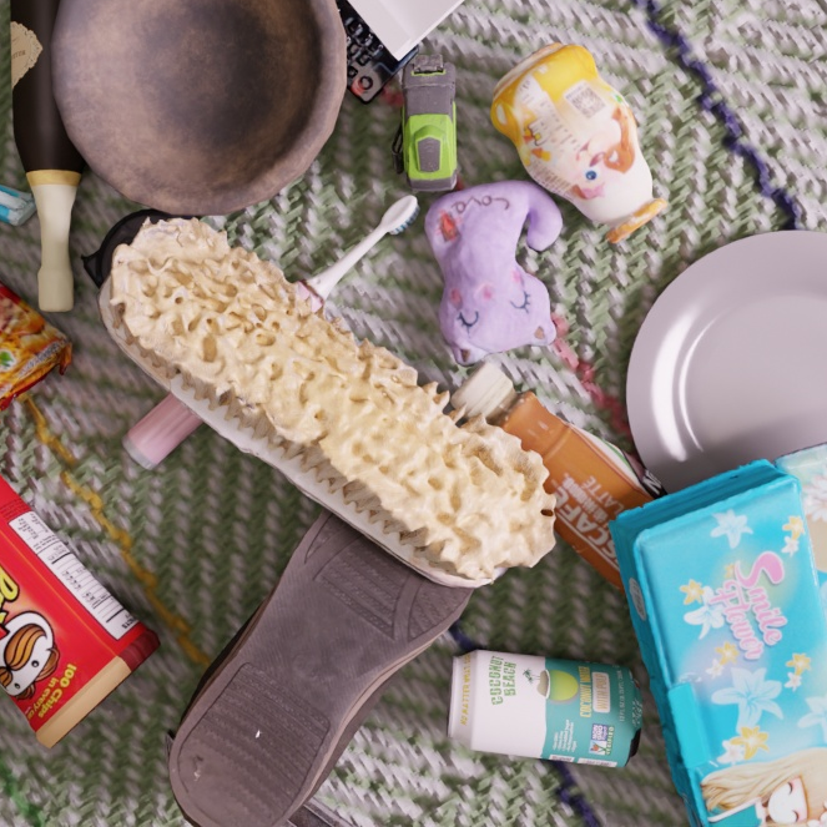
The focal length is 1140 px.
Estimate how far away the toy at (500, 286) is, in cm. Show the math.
Edges: (480, 184), (479, 361)
True size across the view ≈ 10.0 cm
Size in pixels = √((480 − 479)² + (361 − 184)²) = 177 px
Depth = focal length × true size / size in pixels = 1140 × 10.0 / 177 = 64.4 cm
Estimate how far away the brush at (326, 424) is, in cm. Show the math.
Edges: (114, 247), (540, 560)
True size across the view ≈ 27.9 cm
Size in pixels = √((540 − 114)² + (560 − 247)²) = 529 px
Depth = focal length × true size / size in pixels = 1140 × 27.9 / 529 = 60.1 cm
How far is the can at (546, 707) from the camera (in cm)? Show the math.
Edges: (451, 697), (643, 720)
True size across the view ≈ 10.8 cm
Size in pixels = √((643 − 451)² + (720 − 697)²) = 193 px
Depth = focal length × true size / size in pixels = 1140 × 10.8 / 193 = 63.8 cm
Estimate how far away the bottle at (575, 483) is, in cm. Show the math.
Edges: (450, 399), (616, 559)
True size across the view ≈ 12.7 cm
Size in pixels = √((616 − 450)² + (559 − 399)²) = 231 px
Depth = focal length × true size / size in pixels = 1140 × 12.7 / 231 = 62.7 cm
